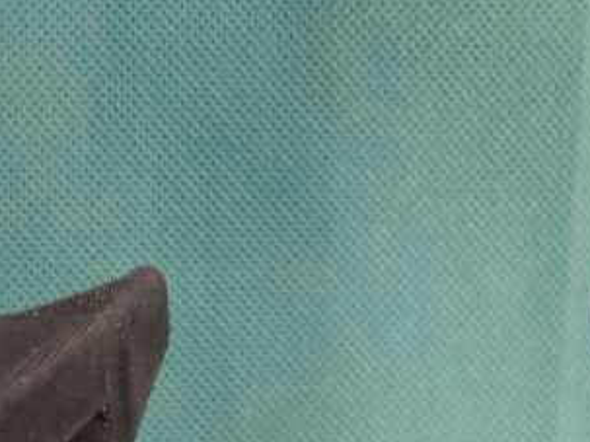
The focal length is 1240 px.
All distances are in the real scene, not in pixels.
The direct distance between point [137, 137] and point [0, 248] works out to 2.9 centimetres.
In this image, the depth of point [567, 217] is roughly 21.2 centimetres.
In this photo, of point [0, 248] and point [88, 384], the more distant one is point [0, 248].
The range from the camera to point [26, 30] is 20.2 centimetres.
Point [137, 137] sits 20.6 centimetres from the camera.
Seen from the camera, point [230, 349] lies at a depth of 21.2 centimetres.
